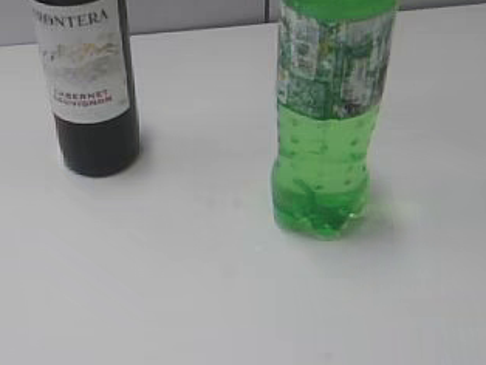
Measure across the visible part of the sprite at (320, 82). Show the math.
Actual size: about 5.7 cm
Edge pixels: (278, 80), (384, 86)
Apparent size = sqrt((384 - 278)^2 + (86 - 80)^2) = 106 px
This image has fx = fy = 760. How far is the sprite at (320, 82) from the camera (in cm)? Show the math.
Distance from the camera = focal length * actual size / apparent size = 760 * 5.7 / 106 = 40.9 cm
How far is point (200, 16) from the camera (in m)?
0.681
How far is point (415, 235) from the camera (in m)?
0.494
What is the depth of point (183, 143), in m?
0.576
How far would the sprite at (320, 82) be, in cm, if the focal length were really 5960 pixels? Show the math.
Distance from the camera = focal length * actual size / apparent size = 5960 * 5.7 / 106 = 320.5 cm
